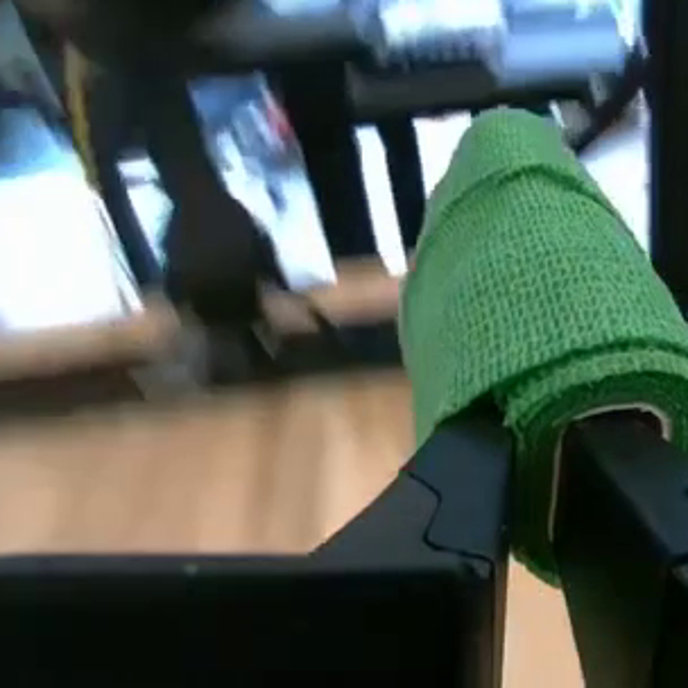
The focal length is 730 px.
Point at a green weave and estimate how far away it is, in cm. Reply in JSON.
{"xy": [542, 324], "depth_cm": 9.5}
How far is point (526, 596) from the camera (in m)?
0.437
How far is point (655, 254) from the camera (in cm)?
59.0
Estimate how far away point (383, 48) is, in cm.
95.2
